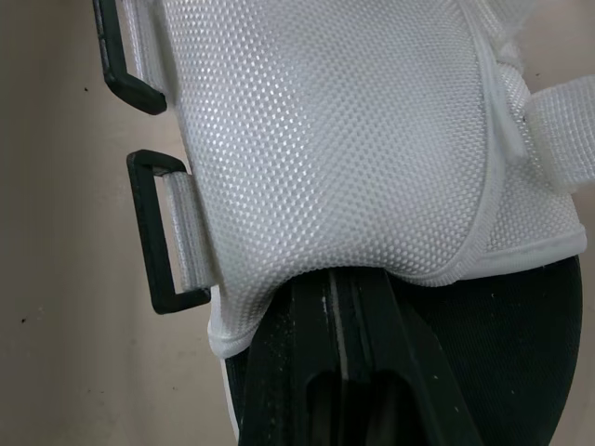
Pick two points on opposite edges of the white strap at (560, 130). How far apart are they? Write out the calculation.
Physical size ≈ 2.5 cm
Edge pixels: (560, 85), (560, 190)
Apparent size = 190 - 85 = 105 px
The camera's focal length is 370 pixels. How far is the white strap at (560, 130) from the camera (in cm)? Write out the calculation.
Distance from the camera = focal length × physical size / apparent size = 370 × 2.5 / 105 = 8.8 cm
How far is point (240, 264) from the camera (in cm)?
7.0
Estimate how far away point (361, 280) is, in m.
0.068
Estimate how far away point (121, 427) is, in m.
0.097
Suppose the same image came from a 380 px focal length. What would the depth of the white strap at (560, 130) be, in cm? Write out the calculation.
Distance from the camera = focal length × physical size / apparent size = 380 × 2.5 / 105 = 9.0 cm
